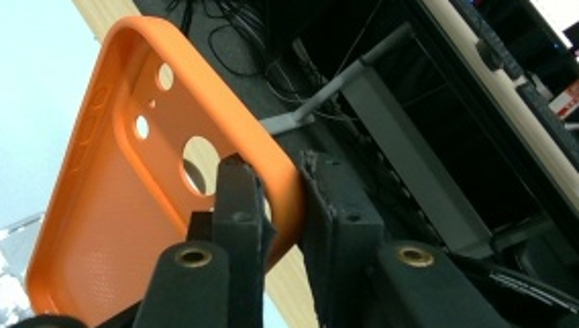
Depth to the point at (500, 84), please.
About 109.1 cm
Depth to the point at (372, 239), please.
About 7.4 cm
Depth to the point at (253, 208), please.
About 7.6 cm
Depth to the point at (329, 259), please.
About 7.6 cm
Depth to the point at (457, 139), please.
About 173.1 cm
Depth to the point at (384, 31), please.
About 171.6 cm
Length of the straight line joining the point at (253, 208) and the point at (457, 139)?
About 177.3 cm
